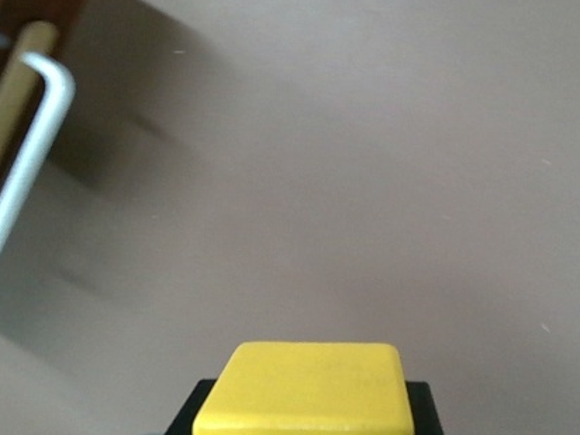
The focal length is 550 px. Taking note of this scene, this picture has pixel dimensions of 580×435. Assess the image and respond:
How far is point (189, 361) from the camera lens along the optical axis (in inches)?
21.19

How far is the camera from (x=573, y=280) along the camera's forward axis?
17.41 inches

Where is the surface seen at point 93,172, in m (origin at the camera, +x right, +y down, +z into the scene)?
(-0.182, -0.042, 0.531)

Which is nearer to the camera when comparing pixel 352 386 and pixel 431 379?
pixel 352 386

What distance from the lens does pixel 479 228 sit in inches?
17.91

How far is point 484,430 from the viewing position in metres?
0.480

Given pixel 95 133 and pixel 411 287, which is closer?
pixel 411 287

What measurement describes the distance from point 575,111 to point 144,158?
14.95 inches

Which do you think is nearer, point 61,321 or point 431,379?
point 431,379

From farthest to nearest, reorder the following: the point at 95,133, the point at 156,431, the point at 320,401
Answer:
the point at 156,431, the point at 95,133, the point at 320,401

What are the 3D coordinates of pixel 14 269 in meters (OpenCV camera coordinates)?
(-0.268, 0.051, 0.567)

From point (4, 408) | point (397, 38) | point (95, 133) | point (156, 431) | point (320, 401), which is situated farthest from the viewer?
point (4, 408)

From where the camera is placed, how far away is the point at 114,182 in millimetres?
528

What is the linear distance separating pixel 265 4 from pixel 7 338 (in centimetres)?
41.6

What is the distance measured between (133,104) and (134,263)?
5.84 inches

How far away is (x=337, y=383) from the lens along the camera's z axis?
5.22 inches

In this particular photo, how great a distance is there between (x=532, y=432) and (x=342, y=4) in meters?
0.413

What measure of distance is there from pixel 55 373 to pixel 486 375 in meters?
0.422

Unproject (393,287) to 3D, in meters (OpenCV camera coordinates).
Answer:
(0.093, 0.063, 0.480)

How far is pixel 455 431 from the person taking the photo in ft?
1.595

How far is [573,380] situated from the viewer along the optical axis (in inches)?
17.89

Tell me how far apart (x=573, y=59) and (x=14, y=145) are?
42.8 centimetres

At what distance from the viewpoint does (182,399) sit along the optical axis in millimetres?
547
